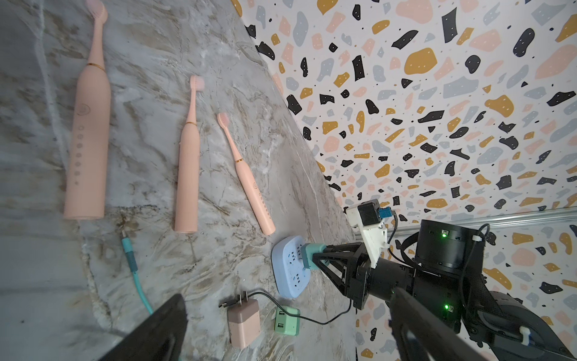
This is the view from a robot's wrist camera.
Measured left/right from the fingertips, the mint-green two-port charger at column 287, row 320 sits 0.004 m right.
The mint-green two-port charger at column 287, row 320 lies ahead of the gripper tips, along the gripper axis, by 0.154 m.
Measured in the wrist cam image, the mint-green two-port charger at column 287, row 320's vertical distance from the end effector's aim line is 0.264 m down.
